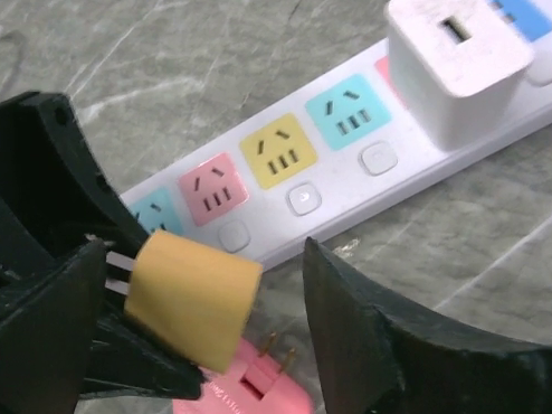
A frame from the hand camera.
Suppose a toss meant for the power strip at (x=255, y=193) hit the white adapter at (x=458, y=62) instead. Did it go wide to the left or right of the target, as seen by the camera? right
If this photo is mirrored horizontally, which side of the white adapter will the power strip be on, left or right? right
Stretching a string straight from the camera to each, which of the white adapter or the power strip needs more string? the power strip
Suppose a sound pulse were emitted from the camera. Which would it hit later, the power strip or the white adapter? the power strip
